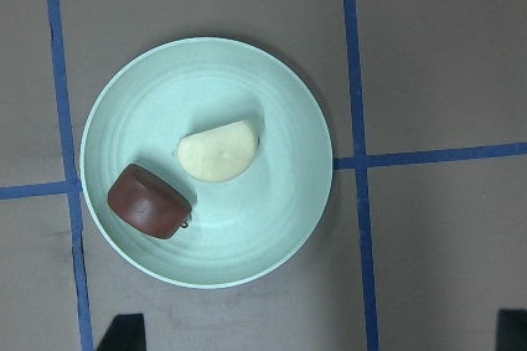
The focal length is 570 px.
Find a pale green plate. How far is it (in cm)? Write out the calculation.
Pixel: (190, 86)
Edge pixels: (81, 163), (331, 163)
Size in the image = 331 − 81 = 250 px
Actual size ≈ 20.1 cm
Depth = focal length × actual size ÷ size in the image = 570 × 20.1 ÷ 250 = 45.8 cm
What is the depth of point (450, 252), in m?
0.487
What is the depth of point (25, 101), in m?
0.478
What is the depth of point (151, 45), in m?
0.476
